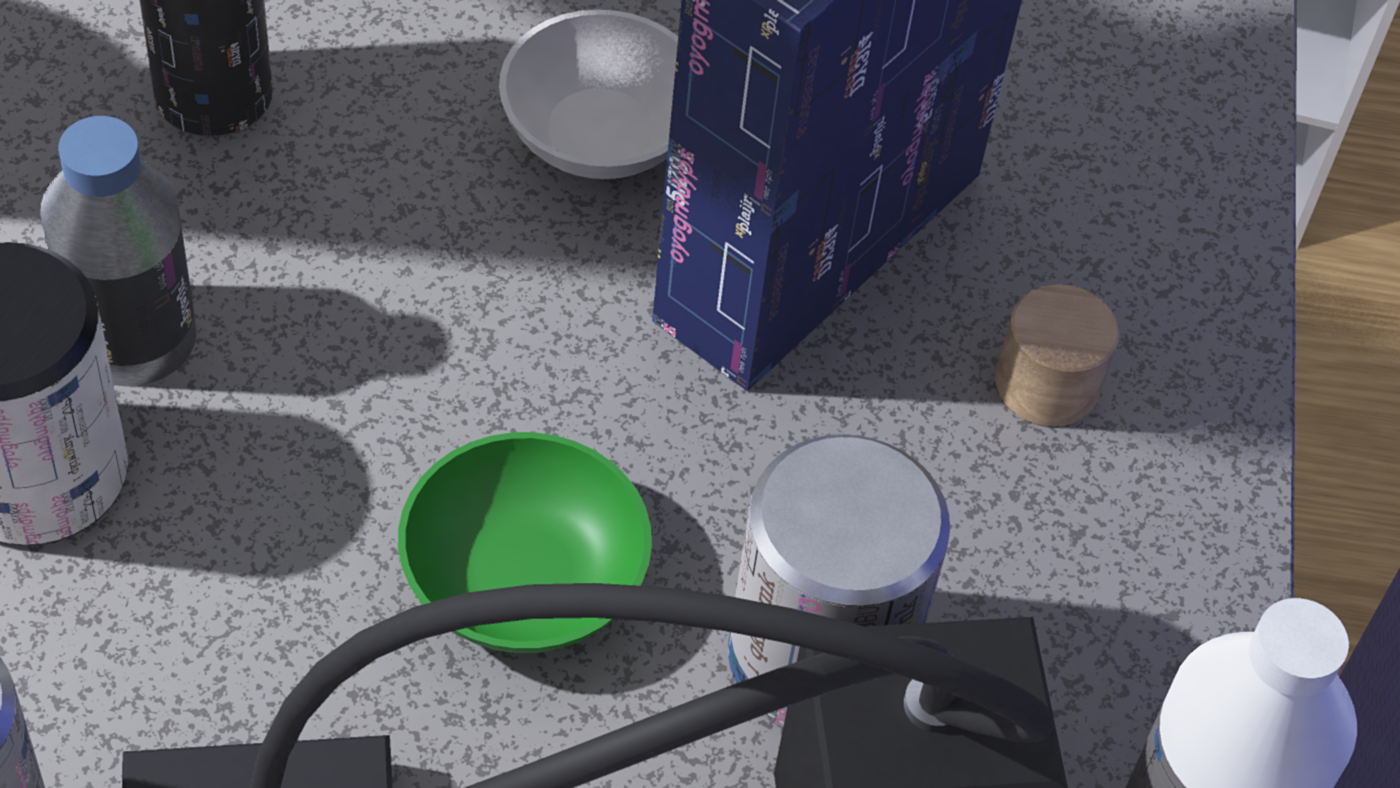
The estimated depth of point (507, 510) from the camera is 107.8 cm.
The straight-line distance between the bowl located at (523, 530) and the bottle located at (1257, 709) is 32.5 cm.
Between the cylinder located at (1056, 354) and the bottle located at (1257, 709), the more distant from the lens is the cylinder.
The bowl located at (523, 530) lies at roughly 107.5 cm from the camera.
Along the camera's viewing axis, point (1022, 670) is 92.5 cm out.
